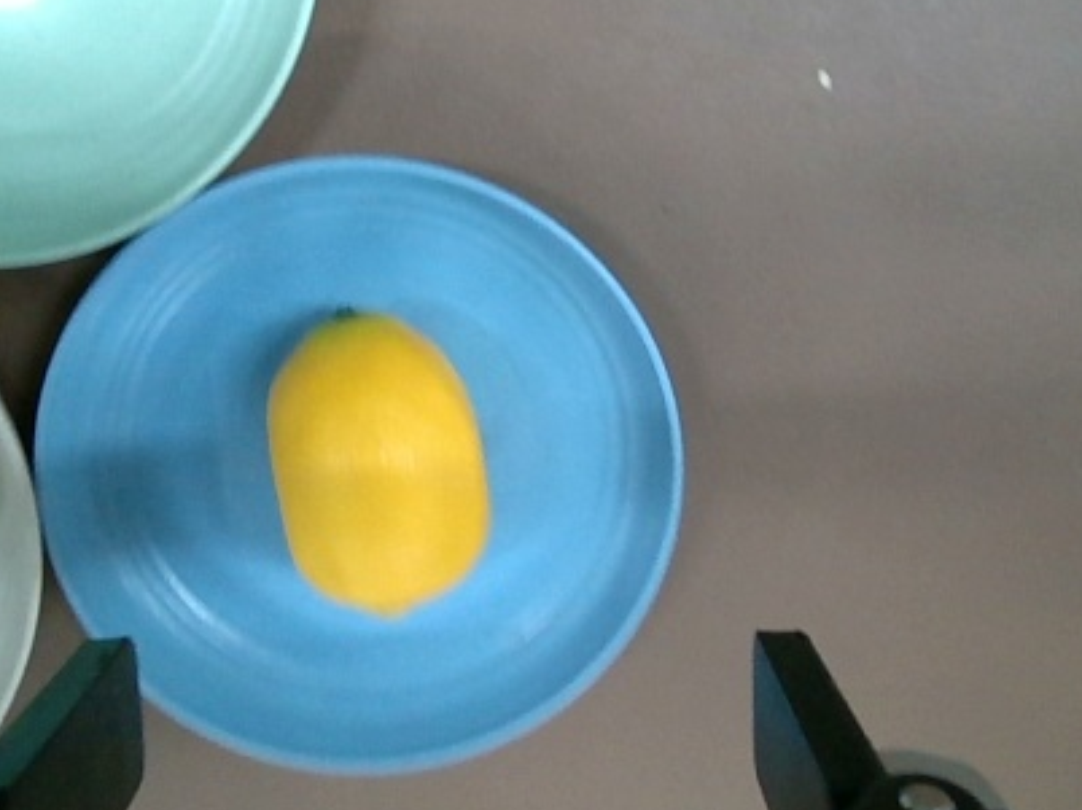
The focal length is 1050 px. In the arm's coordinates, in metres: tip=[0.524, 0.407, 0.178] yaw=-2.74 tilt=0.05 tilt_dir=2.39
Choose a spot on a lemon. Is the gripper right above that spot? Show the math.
Lemon: pixel (375, 429)
Spot straight below the gripper: (463, 415)
Gap right in the picture ≈ -0.024 m
Gap up in the picture ≈ -0.001 m
Picture right, in the arm's axes = (cos(yaw), sin(yaw)) = (cos(-2.74), sin(-2.74)) = (-0.920, -0.391)
Picture up, in the arm's axes = (-sin(yaw), cos(yaw)) = (0.391, -0.920)
Move = gap right × picture right + gap up × picture up = -0.024 × (-0.920, -0.391) + (-0.001) × (0.391, -0.920) = (0.022, 0.010) m
Target = tip + move = (0.524, 0.407) + (0.022, 0.010) = (0.546, 0.417) m
Distance to move = √(0.022² + 0.010²) = 0.024 m
Lined up (within 0.02 m)? 0.024 ≥ 0.02, so no
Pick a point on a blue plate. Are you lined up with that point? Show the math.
Blue plate: pixel (170, 558)
Spot straight below the gripper: (463, 415)
Gap right in the picture ≈ -0.096 m
Gap up in the picture ≈ -0.058 m
Picture right, in the arm's axes = (cos(yaw), sin(yaw)) = (cos(-2.74), sin(-2.74)) = (-0.920, -0.391)
Picture up, in the arm's axes = (-sin(yaw), cos(yaw)) = (0.391, -0.920)
Move = gap right × picture right + gap up × picture up = -0.096 × (-0.920, -0.391) + (-0.058) × (0.391, -0.920) = (0.066, 0.091) m
Target = tip + move = (0.524, 0.407) + (0.066, 0.091) = (0.590, 0.498) m
Distance to move = √(0.066² + 0.091²) = 0.112 m
Lined up (within 0.02 m)? 0.112 ≥ 0.02, so no
